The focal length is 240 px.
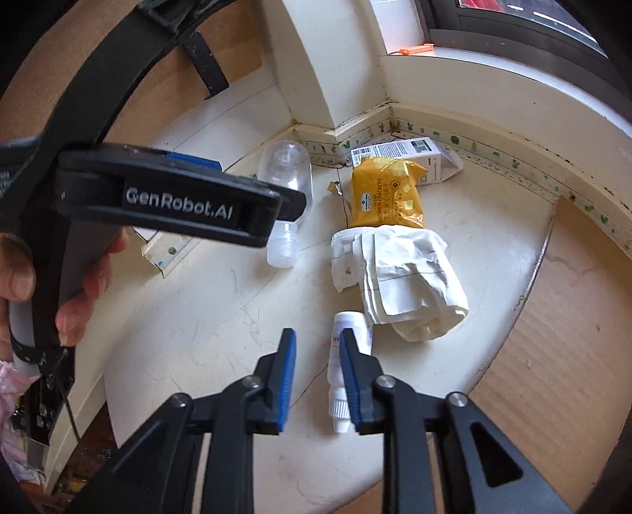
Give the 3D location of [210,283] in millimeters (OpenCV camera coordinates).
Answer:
(-109, 12, 232)

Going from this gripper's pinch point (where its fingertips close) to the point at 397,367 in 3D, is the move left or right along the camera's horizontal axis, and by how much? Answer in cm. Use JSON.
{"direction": "right", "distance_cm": 4.9}

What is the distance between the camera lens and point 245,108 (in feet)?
0.803

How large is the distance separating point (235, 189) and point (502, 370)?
0.160 meters

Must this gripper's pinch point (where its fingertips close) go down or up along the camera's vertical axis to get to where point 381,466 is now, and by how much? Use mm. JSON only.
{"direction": "down", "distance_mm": 77}

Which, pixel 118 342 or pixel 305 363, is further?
pixel 118 342

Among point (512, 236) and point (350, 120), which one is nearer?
point (512, 236)

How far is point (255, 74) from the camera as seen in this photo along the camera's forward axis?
22.0cm

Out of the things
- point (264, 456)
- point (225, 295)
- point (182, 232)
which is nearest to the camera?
point (182, 232)

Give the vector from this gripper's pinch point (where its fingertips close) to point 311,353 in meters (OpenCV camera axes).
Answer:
(-0.005, 0.019, 0.030)

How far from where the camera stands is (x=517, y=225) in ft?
0.497

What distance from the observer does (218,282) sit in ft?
0.752

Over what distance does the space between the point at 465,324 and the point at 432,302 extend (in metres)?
0.042

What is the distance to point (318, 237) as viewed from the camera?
0.215 meters

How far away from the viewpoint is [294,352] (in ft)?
0.367

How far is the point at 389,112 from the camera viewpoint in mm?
259

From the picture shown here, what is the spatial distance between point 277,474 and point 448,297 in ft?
0.500

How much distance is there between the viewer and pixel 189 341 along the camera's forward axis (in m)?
0.201

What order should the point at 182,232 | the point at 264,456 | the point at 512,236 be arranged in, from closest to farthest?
1. the point at 182,232
2. the point at 264,456
3. the point at 512,236

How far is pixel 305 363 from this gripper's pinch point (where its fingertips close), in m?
0.039

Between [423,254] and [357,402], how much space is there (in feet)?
0.305

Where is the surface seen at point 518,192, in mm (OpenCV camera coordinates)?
(198, -78, 167)

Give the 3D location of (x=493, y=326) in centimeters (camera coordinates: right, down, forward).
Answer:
(11.5, 3.6, 12.4)

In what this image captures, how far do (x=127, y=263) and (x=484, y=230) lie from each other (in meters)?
0.526

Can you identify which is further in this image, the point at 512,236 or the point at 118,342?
the point at 118,342

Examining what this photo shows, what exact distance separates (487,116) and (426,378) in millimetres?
259

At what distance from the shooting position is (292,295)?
7.51 inches
